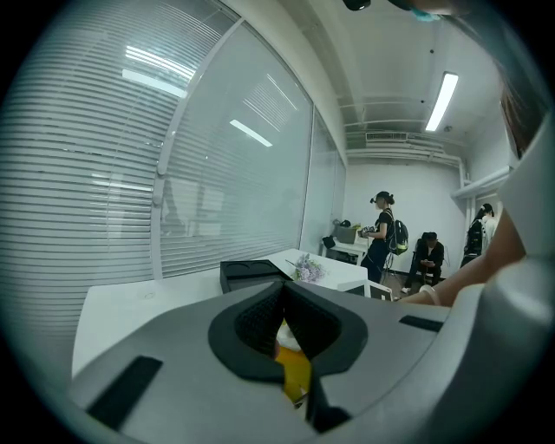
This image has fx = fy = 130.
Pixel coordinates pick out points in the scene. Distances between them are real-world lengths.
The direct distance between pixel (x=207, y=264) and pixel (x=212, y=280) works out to 104 mm.
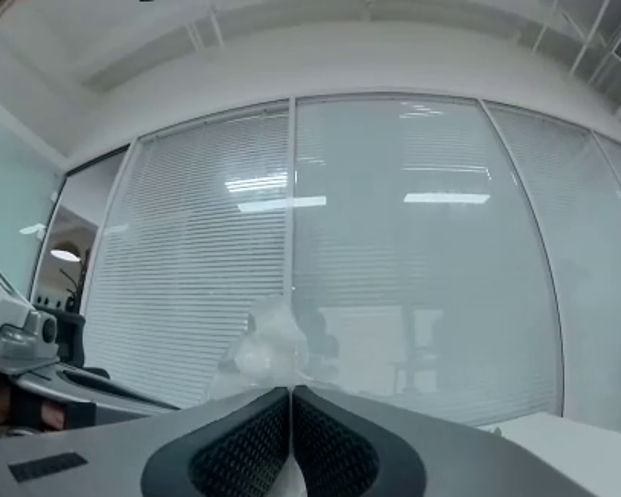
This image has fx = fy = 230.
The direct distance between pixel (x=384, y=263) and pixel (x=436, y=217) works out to 280 mm.
